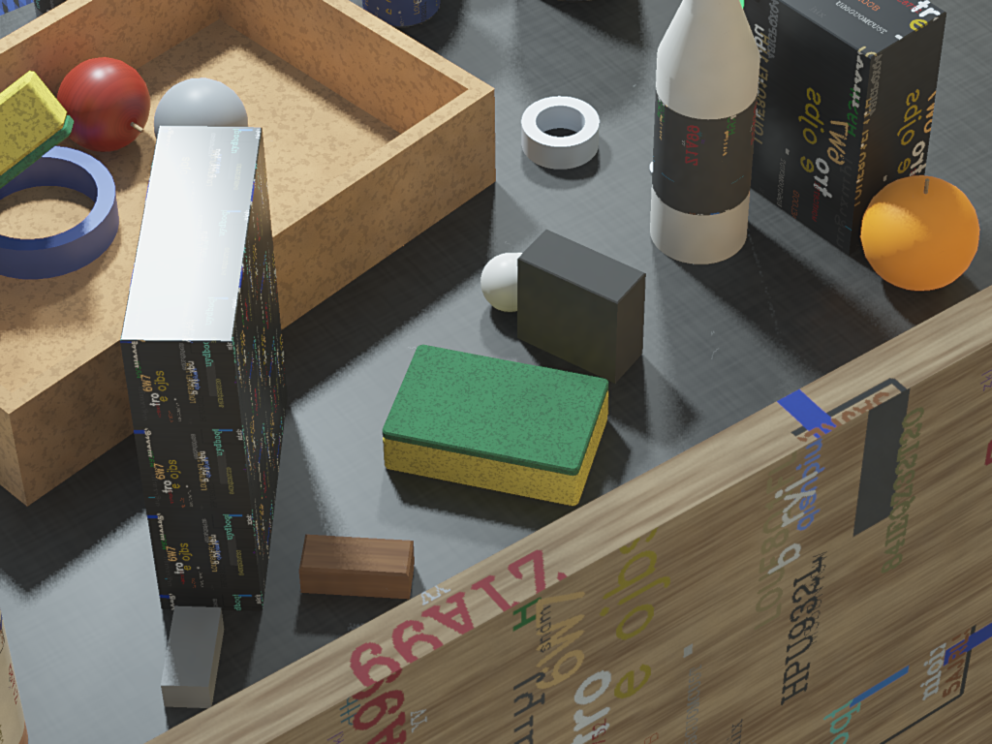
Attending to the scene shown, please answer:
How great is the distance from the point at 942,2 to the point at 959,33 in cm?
3.5

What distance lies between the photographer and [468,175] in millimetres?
1674

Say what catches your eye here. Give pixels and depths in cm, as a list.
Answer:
- box (842,105): 158.0 cm

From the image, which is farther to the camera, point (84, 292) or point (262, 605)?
point (84, 292)

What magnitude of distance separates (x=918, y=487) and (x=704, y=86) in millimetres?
678

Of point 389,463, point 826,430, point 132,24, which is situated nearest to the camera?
point 826,430

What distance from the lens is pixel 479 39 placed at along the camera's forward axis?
1802mm

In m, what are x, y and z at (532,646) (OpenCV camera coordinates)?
(0.011, 0.083, 0.814)

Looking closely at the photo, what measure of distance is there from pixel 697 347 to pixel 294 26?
0.364m

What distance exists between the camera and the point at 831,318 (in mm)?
1610

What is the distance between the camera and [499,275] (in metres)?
1.593

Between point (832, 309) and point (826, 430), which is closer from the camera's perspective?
point (826, 430)

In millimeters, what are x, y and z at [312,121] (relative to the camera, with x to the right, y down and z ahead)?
(-119, -162, 1739)

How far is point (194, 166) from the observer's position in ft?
4.593

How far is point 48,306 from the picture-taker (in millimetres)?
1620

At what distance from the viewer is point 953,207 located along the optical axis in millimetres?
1588

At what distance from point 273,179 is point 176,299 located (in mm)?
380

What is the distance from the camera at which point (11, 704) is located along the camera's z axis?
53.29 inches
